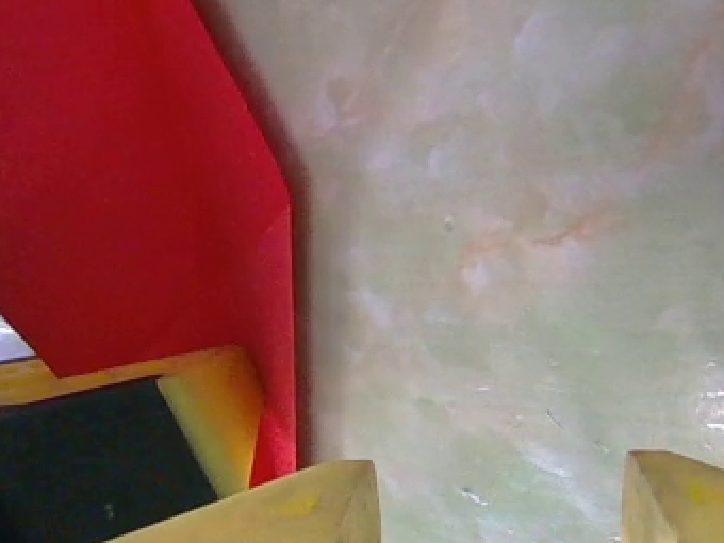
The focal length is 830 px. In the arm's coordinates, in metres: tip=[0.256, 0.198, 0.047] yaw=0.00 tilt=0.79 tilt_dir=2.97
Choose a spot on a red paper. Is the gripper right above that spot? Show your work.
Red paper: at (13, 64)
Spot straight below the gripper: (675, 371)
Error right in the picture ≈ -0.137 m
Error up in the picture ≈ 0.035 m
Picture right, in the arm's axes = (cos(yaw), sin(yaw)) = (cos(0.00), sin(0.00)) = (1.000, 0.000)
Picture up, in the arm's axes = (-sin(yaw), cos(yaw)) = (0.000, 1.000)
Move = error right × picture right + error up × picture up = -0.137 × (1.000, 0.000) + 0.035 × (0.000, 1.000) = (-0.137, 0.035) m
New position = tip + move = (0.256, 0.198) + (-0.137, 0.035) = (0.119, 0.233) m
Distance to move = √((-0.137)² + 0.035²) = 0.141 m
Lined up (within 0.02 m)? 0.141 ≥ 0.02, so no
